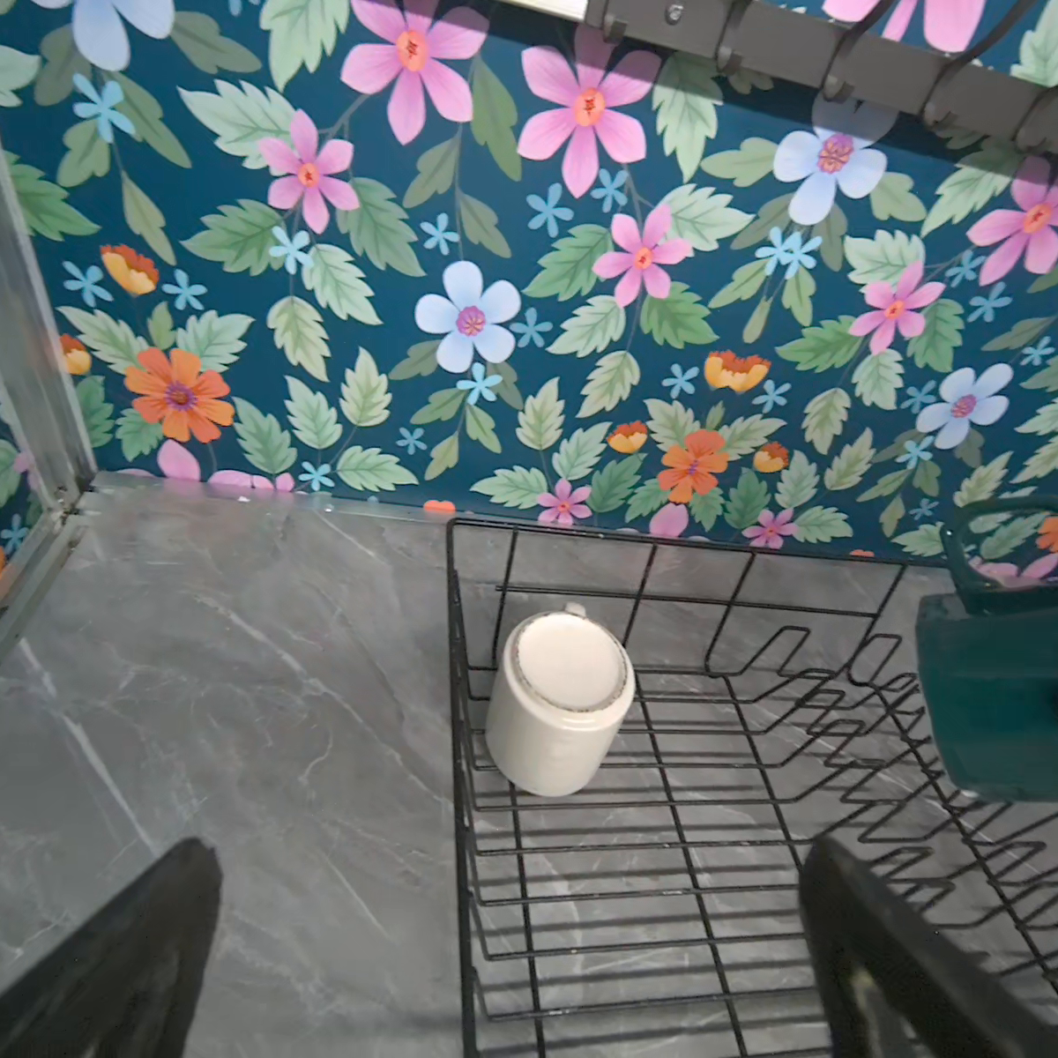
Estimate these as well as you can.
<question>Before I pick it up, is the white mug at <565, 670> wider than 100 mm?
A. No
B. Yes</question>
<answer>A. No</answer>
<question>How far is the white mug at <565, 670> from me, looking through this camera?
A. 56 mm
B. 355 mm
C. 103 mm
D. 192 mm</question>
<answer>B. 355 mm</answer>
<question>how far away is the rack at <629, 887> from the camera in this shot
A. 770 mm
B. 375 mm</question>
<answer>B. 375 mm</answer>
